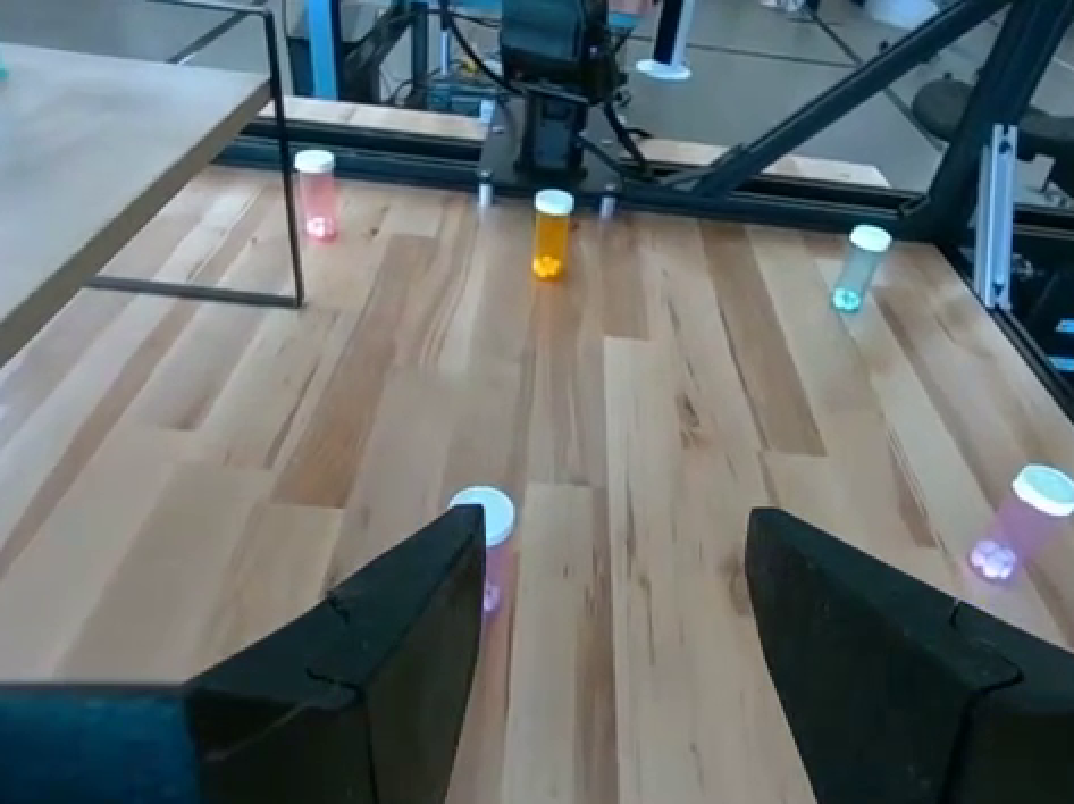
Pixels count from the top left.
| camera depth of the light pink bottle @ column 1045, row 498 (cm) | 33.8 |
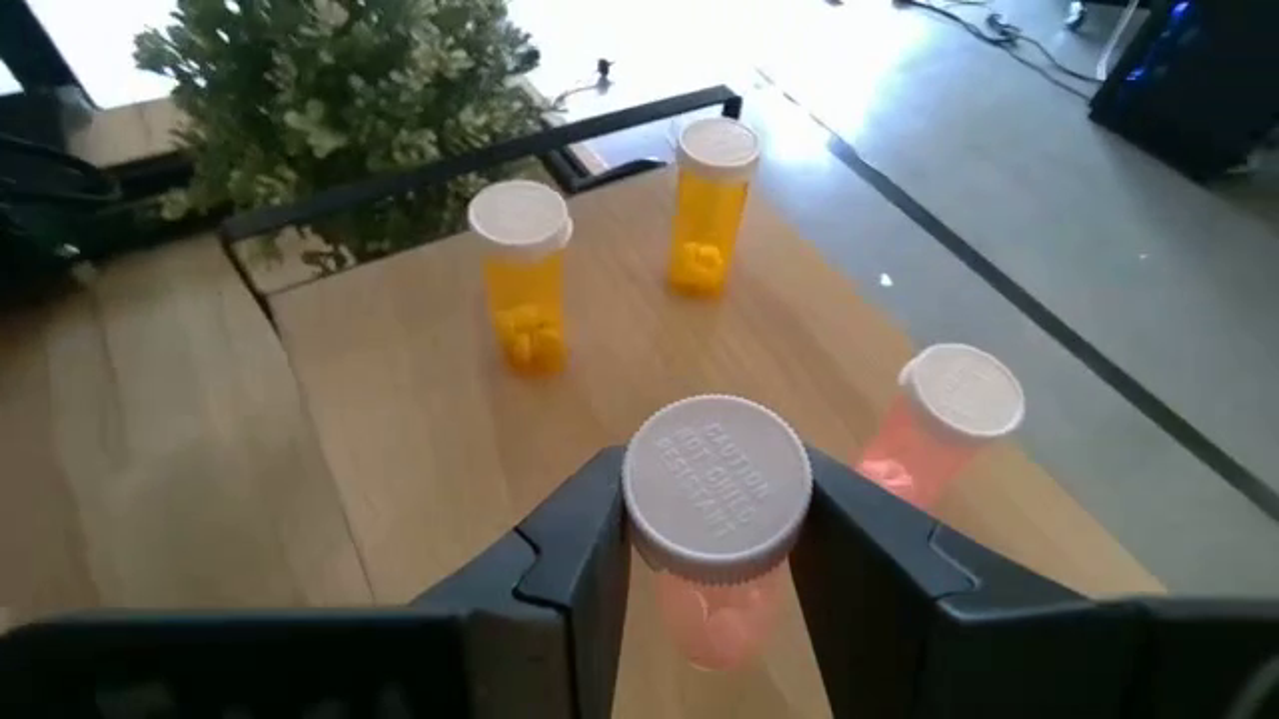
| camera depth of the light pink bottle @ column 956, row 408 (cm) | 14.6 |
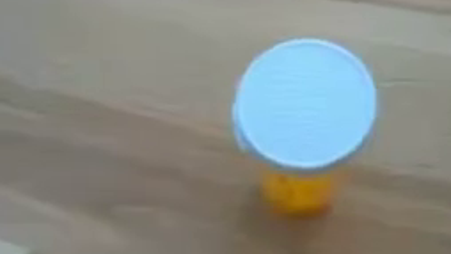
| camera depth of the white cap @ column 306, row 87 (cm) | 11.3 |
